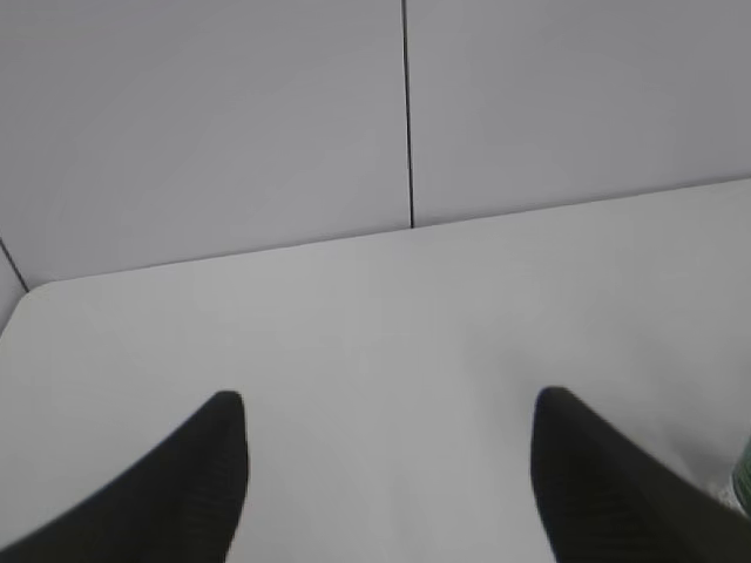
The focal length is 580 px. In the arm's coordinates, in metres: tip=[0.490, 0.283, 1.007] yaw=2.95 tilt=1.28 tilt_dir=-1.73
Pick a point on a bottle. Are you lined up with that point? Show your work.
Bottle: at (742, 475)
Going straight down, the gripper lands: below the image
Offset right in the image ≈ 0.176 m
Offset up in the image ≈ 0.106 m
Image right, in the arm's axes = (cos(yaw), sin(yaw)) = (cos(2.95), sin(2.95)) = (-0.982, 0.190)
Image up, in the arm's axes = (-sin(yaw), cos(yaw)) = (-0.190, -0.982)
Move = offset right × image right + offset up × image up = 0.176 × (-0.982, 0.190) + 0.106 × (-0.190, -0.982) = (-0.193, -0.071) m
Target = tip + move = (0.490, 0.283) + (-0.193, -0.071) = (0.297, 0.212) m
Distance to move = √((-0.193)² + (-0.071)²) = 0.206 m
Lined up (within 0.02 m)? 0.206 ≥ 0.02, so no
